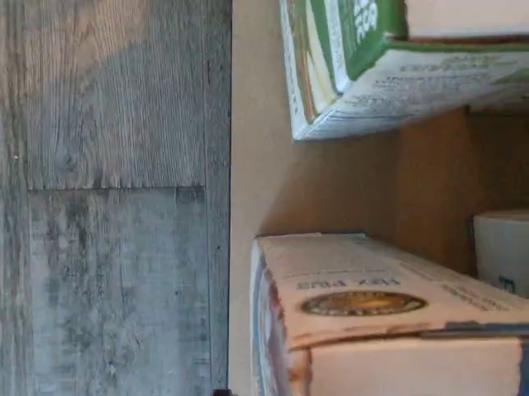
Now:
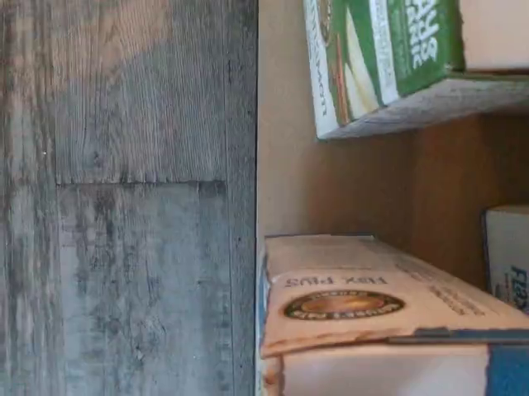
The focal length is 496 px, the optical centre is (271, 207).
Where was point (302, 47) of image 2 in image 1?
[278, 44]
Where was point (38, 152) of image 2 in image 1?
[10, 156]
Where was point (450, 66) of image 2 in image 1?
[391, 33]
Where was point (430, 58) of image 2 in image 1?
[371, 27]
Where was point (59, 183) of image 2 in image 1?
[30, 189]
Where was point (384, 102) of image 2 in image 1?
[338, 89]
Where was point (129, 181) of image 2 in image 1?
[103, 186]
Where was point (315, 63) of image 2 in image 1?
[287, 58]
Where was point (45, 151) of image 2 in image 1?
[16, 155]
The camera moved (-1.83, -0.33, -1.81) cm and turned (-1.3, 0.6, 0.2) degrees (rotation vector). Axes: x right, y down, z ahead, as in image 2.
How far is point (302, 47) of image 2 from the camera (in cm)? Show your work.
Match in image 1: (278, 44)
Lens distortion: small
Corrected for the turn = (278, 44) rotated by (1.3, -0.6, -0.2) degrees = (272, 31)
Disparity in x = 272 − 302 = -30 px
Pixels from centre = 272 − 271 = 1 px
Depth = (focal length × move right − pixels from centre × move ahead) ÷ disparity = (496 × (-1.83) − 1 × (-1.81)) ÷ (-30) = (-907.68 − (-1.81)) ÷ (-30) = -905.87 ÷ (-30) = 30.2 cm
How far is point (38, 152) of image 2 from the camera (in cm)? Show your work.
Match in image 1: (10, 156)
Lens distortion: small
Corrected for the turn = (10, 156) rotated by (1.3, -0.6, -0.2) degrees = (2, 145)
Disparity in x = 2 − 38 = -36 px
Pixels from centre = 2 − 271 = -269 px
Depth = (focal length × move right − pixels from centre × move ahead) ÷ disparity = (496 × (-1.83) − (-269) × (-1.81)) ÷ (-36) = (-907.68 − 486.89) ÷ (-36) = -1394.57 ÷ (-36) = 38.7 cm
